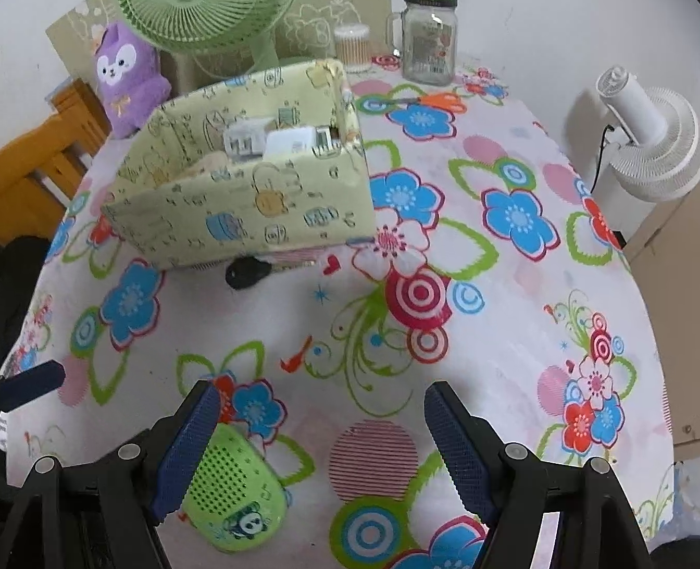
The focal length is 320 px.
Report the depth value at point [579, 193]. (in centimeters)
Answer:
27.8 cm
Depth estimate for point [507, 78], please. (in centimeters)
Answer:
49.7 cm
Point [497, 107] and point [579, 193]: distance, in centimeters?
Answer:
16.9 cm
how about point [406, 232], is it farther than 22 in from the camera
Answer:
no
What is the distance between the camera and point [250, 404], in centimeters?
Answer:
20.3 cm
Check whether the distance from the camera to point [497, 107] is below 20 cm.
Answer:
no
